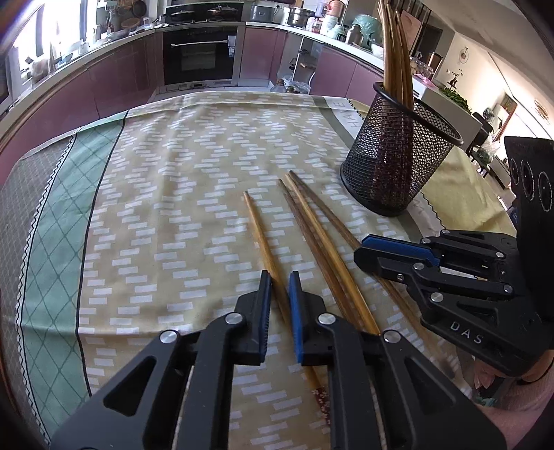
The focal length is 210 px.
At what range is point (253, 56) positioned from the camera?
171.9 cm

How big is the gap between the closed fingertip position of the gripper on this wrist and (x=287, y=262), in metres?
0.015

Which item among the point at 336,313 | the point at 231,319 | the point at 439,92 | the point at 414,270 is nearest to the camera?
the point at 231,319

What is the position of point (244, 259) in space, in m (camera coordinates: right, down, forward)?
(-0.022, 0.023, 0.136)

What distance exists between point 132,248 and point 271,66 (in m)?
2.478

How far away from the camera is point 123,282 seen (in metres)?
0.108

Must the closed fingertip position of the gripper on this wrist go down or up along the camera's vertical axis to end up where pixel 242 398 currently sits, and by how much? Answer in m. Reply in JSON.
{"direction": "down", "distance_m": 0.060}

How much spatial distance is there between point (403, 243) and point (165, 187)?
0.186 m

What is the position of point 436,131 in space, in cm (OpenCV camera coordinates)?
(10.6, -6.2, 10.4)

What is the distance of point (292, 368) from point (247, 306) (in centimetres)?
5.1

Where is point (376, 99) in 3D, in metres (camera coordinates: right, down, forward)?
(0.078, -0.099, 0.135)

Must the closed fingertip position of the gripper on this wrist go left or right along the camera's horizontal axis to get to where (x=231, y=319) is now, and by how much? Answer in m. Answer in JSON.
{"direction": "left", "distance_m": 0.018}

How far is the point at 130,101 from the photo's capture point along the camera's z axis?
107.8 cm

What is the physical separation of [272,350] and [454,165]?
0.438 m

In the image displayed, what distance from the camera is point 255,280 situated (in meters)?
0.129

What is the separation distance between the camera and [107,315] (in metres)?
0.092

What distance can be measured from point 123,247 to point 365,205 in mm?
202

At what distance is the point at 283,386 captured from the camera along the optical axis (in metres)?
0.094

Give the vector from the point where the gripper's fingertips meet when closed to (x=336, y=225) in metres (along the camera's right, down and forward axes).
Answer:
(0.046, -0.033, 0.034)

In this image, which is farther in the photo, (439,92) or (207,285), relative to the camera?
(439,92)

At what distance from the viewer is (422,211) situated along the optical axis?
0.649 ft

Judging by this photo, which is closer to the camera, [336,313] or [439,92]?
[336,313]

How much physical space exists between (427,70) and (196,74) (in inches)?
83.09

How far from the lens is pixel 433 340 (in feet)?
0.385

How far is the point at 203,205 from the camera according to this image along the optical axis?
0.502 feet

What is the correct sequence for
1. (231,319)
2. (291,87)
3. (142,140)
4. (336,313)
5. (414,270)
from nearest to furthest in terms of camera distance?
(231,319) → (414,270) → (336,313) → (142,140) → (291,87)

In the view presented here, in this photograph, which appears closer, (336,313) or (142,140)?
(336,313)
